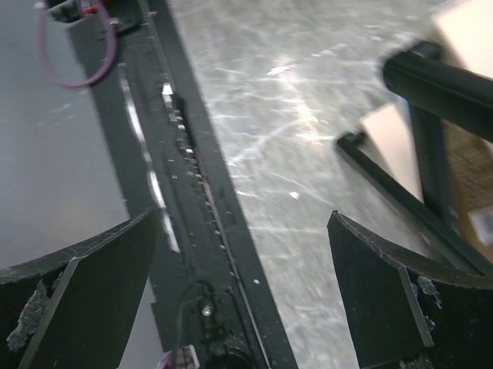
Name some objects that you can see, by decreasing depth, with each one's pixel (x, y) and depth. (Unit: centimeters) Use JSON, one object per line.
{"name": "black metal frame", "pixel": [213, 295], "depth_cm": 39.9}
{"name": "black metal frame", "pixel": [434, 91], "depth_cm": 15.6}

